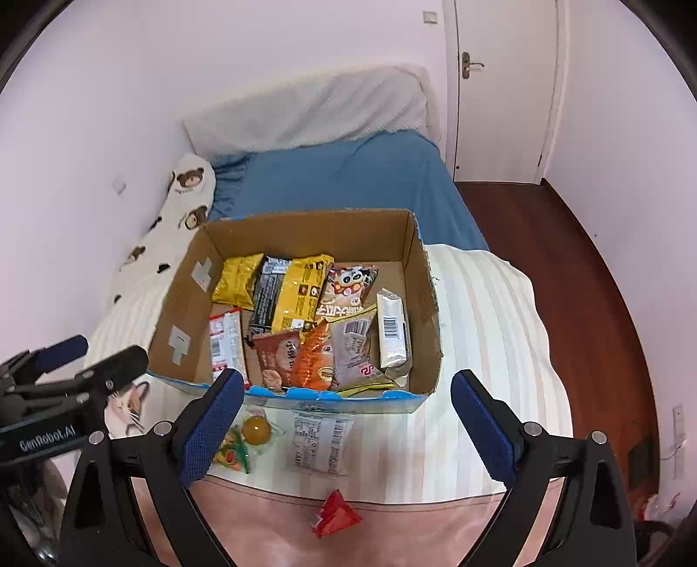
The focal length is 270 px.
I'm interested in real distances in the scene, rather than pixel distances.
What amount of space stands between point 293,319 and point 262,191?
1.10 m

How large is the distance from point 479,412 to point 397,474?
0.26m

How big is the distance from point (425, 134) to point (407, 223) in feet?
4.91

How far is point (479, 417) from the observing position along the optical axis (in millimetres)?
81

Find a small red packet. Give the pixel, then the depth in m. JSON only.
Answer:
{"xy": [336, 515], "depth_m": 0.245}

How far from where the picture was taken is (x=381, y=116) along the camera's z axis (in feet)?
4.46

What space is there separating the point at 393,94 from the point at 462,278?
56.01 inches

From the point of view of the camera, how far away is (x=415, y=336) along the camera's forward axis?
1.088ft

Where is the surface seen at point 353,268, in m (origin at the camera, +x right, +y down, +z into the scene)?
(0.011, -0.041, 0.416)

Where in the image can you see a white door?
[501,87]

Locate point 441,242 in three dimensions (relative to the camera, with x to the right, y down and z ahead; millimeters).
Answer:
(325, -181, 866)

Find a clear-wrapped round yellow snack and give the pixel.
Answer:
(257, 430)

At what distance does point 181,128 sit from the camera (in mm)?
1288

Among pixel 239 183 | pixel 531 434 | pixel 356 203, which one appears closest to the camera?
pixel 531 434

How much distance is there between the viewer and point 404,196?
1.04 metres

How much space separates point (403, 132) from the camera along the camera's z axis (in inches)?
54.55

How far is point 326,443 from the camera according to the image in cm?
29.2

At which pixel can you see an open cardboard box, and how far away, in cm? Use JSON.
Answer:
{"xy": [425, 314], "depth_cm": 30.5}

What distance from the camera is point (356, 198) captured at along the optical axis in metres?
1.09

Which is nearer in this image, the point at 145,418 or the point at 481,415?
the point at 481,415

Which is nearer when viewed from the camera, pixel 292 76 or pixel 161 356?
pixel 161 356

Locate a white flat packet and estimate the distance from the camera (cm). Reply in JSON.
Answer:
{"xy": [320, 443], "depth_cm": 29.3}
